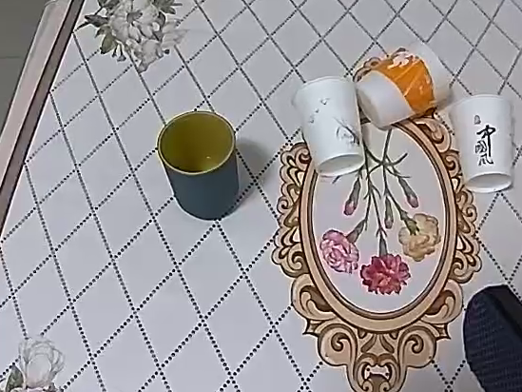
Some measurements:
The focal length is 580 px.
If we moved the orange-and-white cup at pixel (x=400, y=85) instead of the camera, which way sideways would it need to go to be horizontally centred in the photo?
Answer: left
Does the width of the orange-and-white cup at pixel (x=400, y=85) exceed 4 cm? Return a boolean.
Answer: true
